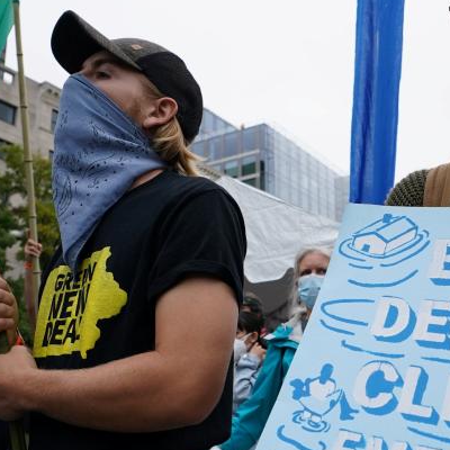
A string stretched from the black baseball cap seen at (138,57) to the point at (83,354) would measure 0.445m.
The estimated depth of the point at (448,408) from the camera is 0.621m.
In the comparison between the black baseball cap seen at (138,57) and the point at (303,376), the closer to the camera is the point at (303,376).
Looking through the camera, the point at (83,354) is about 0.885m away.
The straight-line distance between the point at (448,408) and the point at (303,376) is 0.139m.
The estimated depth of the point at (332,352) from the camera is 0.687m.
